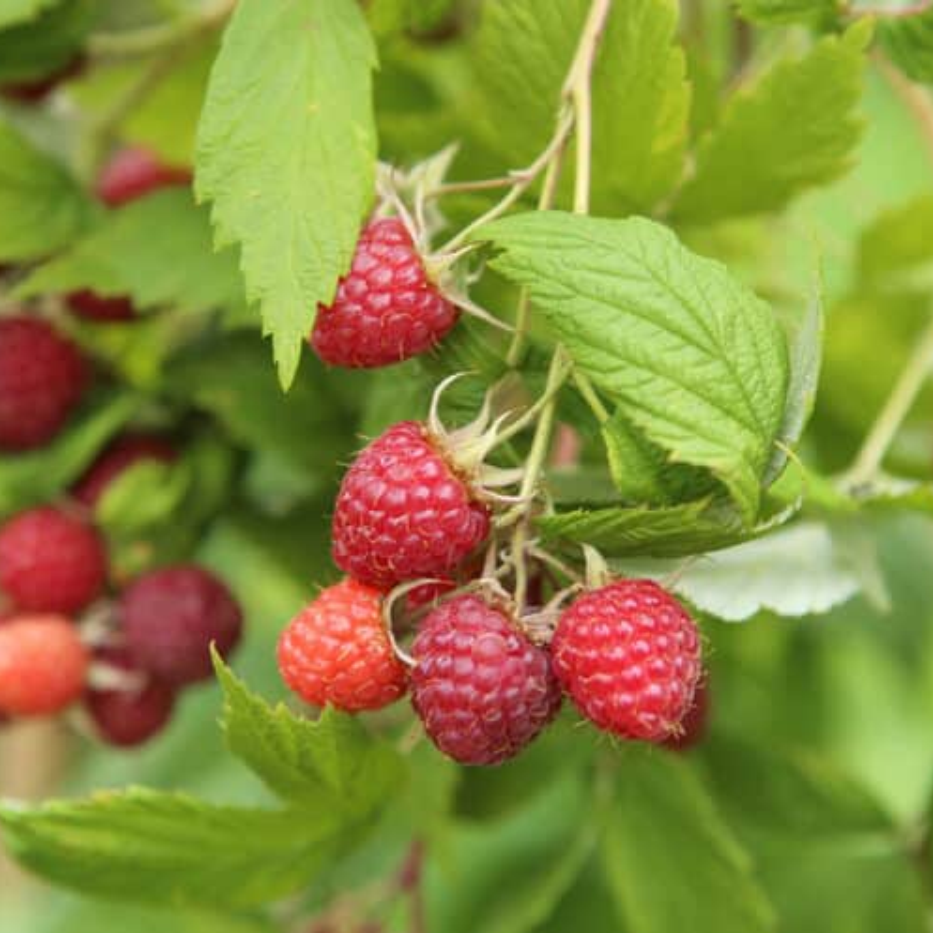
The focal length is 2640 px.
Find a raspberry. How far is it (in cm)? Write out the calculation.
Position in the image: (479, 682)
Opposite edges: (445, 603), (513, 755)
Size in pixels = √((513 - 445)² + (755 - 603)²) = 167 px
Physical size ≈ 2.2 cm
Depth = focal length × physical size / size in pixels = 2640 × 2.2 / 167 = 34.8 cm
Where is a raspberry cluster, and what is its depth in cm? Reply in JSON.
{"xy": [107, 631], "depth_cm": 46.0}
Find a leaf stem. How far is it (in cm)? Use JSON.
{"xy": [907, 389], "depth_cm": 44.3}
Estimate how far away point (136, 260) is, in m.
0.440
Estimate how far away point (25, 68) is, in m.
0.448
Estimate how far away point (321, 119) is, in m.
0.373
